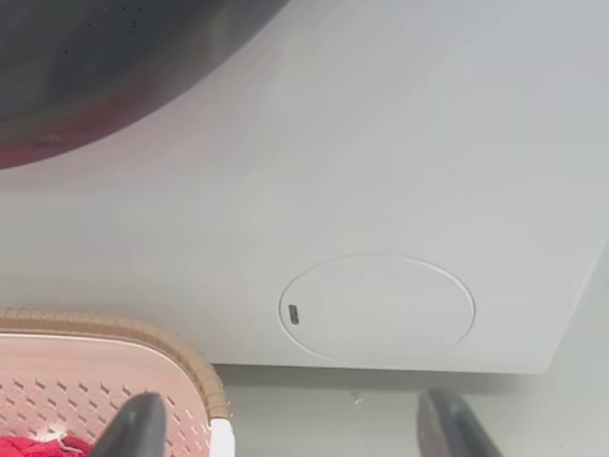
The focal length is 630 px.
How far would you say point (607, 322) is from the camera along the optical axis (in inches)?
16.51

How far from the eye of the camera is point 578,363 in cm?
40.4

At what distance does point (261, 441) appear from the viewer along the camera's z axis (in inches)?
14.51

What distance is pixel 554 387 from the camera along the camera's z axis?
1.300 ft

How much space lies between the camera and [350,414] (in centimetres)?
37.5
